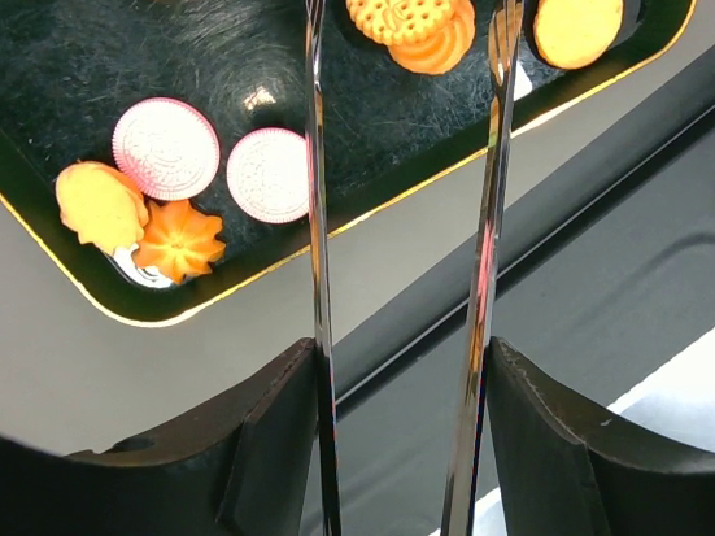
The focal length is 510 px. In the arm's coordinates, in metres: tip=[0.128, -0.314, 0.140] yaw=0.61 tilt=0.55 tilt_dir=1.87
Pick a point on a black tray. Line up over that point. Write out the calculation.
Black tray: at (73, 47)
Where the gripper would land: (358, 239)
Error right in the image ≈ -0.118 m
Error up in the image ≈ 0.092 m
Image right, in the arm's axes = (cos(yaw), sin(yaw)) = (cos(0.61), sin(0.61)) = (0.820, 0.573)
Image up, in the arm's axes = (-sin(yaw), cos(yaw)) = (-0.573, 0.820)
Move = error right × image right + error up × image up = -0.118 × (0.820, 0.573) + 0.092 × (-0.573, 0.820) = (-0.149, 0.008) m
New position = tip + move = (0.128, -0.314) + (-0.149, 0.008) = (-0.021, -0.306) m
Length of the move = √((-0.149)² + 0.008²) = 0.149 m
Lined up to begin with (within 0.02 m)? 0.149 ≥ 0.02, so no
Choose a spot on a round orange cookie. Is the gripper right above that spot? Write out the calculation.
Round orange cookie: at (434, 56)
Where the gripper would land: (358, 239)
Error right in the image ≈ 0.035 m
Error up in the image ≈ 0.088 m
Image right, in the arm's axes = (cos(yaw), sin(yaw)) = (cos(0.61), sin(0.61)) = (0.820, 0.573)
Image up, in the arm's axes = (-sin(yaw), cos(yaw)) = (-0.573, 0.820)
Move = error right × image right + error up × image up = 0.035 × (0.820, 0.573) + 0.088 × (-0.573, 0.820) = (-0.022, 0.092) m
New position = tip + move = (0.128, -0.314) + (-0.022, 0.092) = (0.106, -0.222) m
Length of the move = √((-0.022)² + 0.092²) = 0.095 m
Lined up (within 0.02 m)? 0.095 ≥ 0.02, so no
